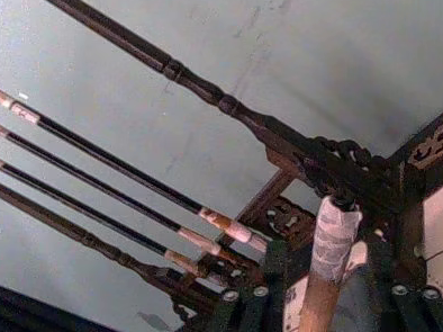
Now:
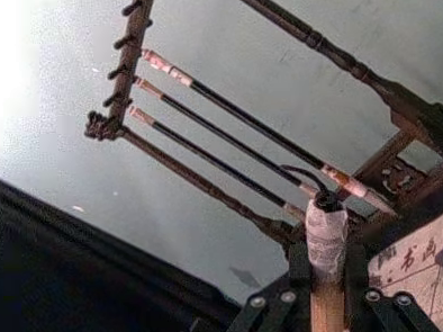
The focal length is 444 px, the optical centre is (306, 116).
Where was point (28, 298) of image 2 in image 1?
out of view
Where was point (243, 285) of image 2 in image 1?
[153, 329]
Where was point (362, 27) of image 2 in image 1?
[247, 53]
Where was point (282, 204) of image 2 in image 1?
[163, 251]
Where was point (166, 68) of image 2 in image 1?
[7, 102]
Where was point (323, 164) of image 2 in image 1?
[200, 208]
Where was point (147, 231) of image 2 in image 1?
[39, 277]
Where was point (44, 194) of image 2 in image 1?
out of view
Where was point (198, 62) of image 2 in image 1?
[73, 91]
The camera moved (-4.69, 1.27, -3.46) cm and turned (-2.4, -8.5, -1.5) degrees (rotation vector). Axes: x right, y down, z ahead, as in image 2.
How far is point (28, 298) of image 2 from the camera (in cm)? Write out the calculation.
Match in image 1: out of view, so can't triangulate
Estimated depth ≈ 93.2 cm
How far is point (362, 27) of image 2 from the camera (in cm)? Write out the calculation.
Match in image 1: (247, 53)
Lens distortion: small
With the camera's turn undone = (247, 53) rotated by (2.4, 8.5, 1.5) degrees = (315, 34)
Shift in x = 315 - 362 = -47 px
Pixels from centre = 315 - 306 = 9 px
Depth = (focal length × move right - pixels from centre × move ahead) / shift = (444 × (-4.69) - 9 × (-3.46)) / (-47) = (-2082.36 - (-31.14)) / (-47) = -2051.22 / (-47) = 43.6 cm
